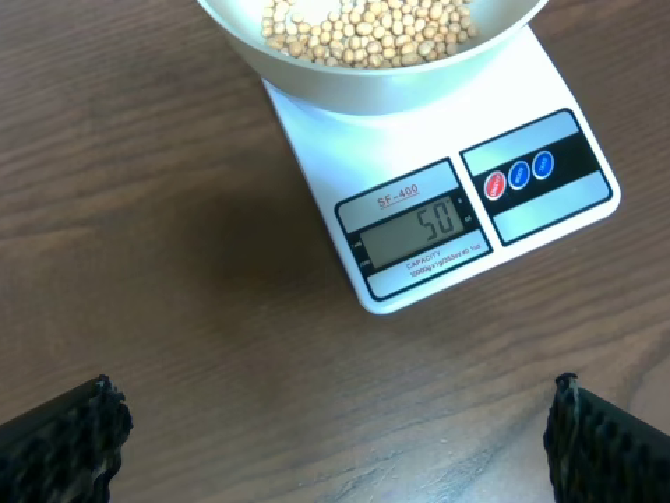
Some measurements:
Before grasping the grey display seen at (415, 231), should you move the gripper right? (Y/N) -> Y
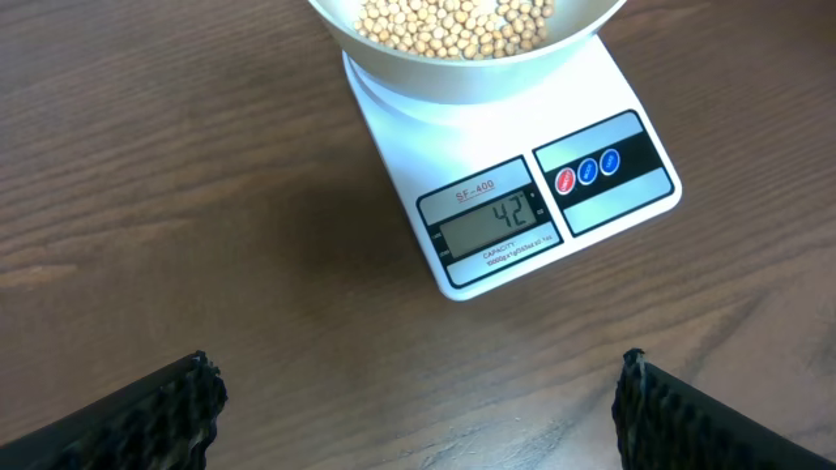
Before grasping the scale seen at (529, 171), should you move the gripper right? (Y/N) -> Y
